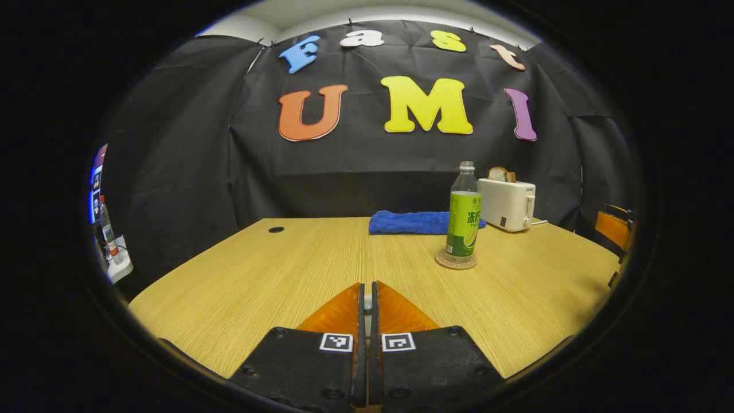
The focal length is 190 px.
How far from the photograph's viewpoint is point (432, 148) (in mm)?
573

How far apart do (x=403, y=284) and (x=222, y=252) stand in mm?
420

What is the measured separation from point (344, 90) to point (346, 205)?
0.523 m

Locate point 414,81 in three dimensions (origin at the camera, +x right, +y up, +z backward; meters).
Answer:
(0.180, 0.569, -0.519)

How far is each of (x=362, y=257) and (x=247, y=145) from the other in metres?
0.729

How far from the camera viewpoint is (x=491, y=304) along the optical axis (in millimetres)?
171

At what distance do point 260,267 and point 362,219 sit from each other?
1.282 feet

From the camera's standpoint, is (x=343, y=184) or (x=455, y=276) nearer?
(x=455, y=276)

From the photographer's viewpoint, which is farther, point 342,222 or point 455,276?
point 342,222

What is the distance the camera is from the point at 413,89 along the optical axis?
0.528 m

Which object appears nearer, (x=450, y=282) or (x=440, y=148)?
(x=450, y=282)

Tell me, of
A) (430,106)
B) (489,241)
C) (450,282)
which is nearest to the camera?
(450,282)

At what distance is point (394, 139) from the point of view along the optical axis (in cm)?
58.1

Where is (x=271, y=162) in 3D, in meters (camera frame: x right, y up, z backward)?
(-0.388, 0.229, -0.644)

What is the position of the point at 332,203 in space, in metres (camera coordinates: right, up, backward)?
(-0.127, 0.033, -0.652)

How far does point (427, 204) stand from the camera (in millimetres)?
624

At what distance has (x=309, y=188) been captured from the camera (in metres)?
0.645

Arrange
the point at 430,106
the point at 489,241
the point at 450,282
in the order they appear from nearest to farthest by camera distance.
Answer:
the point at 450,282, the point at 489,241, the point at 430,106

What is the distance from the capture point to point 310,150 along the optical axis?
2.049 ft

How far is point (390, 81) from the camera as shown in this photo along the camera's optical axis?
0.531 metres

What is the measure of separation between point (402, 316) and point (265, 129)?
2.769 ft

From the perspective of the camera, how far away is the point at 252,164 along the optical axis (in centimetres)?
65.8

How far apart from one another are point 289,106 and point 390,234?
2.304 feet
